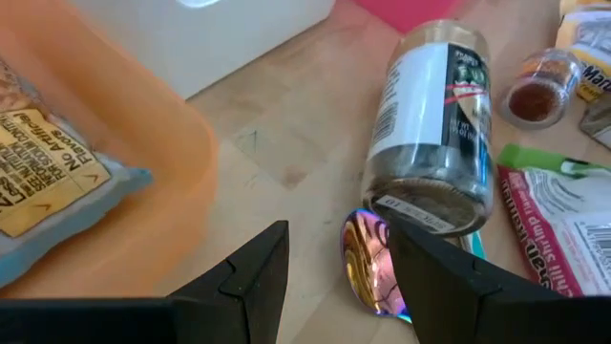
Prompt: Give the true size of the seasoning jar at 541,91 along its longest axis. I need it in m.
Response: The span of the seasoning jar at 541,91 along its longest direction is 0.058 m.

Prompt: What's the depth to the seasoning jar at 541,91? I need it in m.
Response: The camera is separated from the seasoning jar at 541,91 by 0.206 m.

